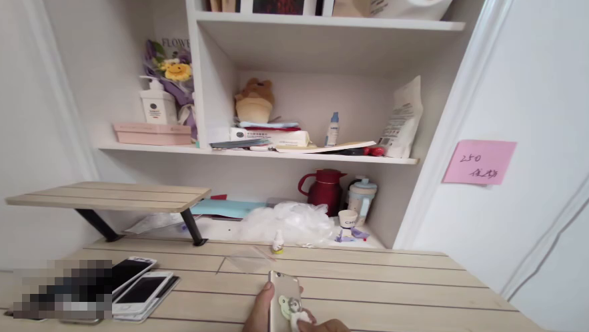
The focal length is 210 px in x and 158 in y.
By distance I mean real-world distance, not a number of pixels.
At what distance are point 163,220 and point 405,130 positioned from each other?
83.6 cm

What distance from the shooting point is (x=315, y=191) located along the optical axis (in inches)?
32.98

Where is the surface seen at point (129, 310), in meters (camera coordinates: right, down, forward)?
(-0.276, 0.319, 0.297)

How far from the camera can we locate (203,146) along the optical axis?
0.55 metres

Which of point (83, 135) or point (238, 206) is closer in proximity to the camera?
point (83, 135)

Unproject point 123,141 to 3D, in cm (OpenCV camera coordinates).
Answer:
(-49.4, -8.9, 61.4)

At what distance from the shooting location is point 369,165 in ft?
2.96

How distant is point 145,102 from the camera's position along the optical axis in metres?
0.71

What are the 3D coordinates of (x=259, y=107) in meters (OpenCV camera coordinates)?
(-0.116, -0.248, 0.740)

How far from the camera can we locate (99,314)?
0.983ft

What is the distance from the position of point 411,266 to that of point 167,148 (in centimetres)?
79.0

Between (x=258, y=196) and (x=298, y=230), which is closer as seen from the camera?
(x=298, y=230)

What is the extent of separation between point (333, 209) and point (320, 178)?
0.17 m

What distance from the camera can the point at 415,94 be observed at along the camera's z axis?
541 mm

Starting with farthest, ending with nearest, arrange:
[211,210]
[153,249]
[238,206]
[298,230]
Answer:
[238,206], [211,210], [298,230], [153,249]

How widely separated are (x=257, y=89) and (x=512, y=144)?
730 mm

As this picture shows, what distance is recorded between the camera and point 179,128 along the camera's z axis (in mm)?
698

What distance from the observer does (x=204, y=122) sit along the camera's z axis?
1.799ft

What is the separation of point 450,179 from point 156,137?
2.616 ft

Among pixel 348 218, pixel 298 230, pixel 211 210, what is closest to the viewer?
pixel 298 230

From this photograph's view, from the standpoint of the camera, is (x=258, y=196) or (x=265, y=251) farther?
(x=258, y=196)

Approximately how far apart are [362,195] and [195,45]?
69.9cm

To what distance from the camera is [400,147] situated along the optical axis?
570mm
